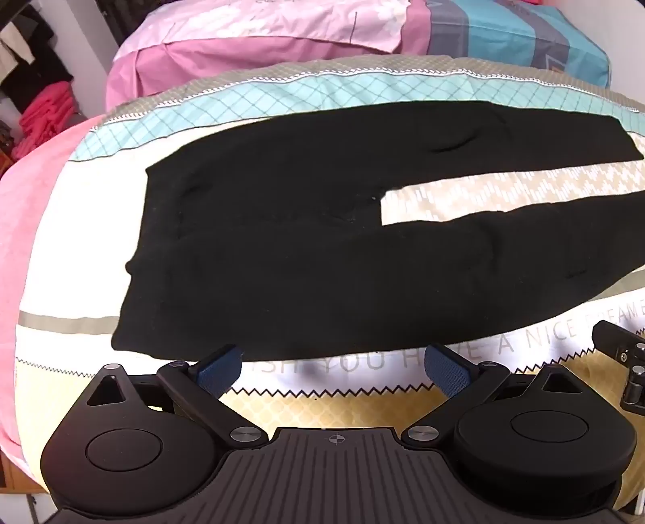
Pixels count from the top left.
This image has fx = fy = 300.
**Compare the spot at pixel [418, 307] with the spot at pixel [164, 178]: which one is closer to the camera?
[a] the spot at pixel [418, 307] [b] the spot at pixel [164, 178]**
a

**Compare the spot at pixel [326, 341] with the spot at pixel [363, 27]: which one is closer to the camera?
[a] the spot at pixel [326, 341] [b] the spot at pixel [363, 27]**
a

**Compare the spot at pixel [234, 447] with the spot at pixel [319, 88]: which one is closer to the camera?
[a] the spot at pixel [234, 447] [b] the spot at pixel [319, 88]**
a

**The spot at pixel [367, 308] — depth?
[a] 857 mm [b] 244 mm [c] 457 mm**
b

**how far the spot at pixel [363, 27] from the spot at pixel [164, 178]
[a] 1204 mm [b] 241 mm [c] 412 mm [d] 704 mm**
d

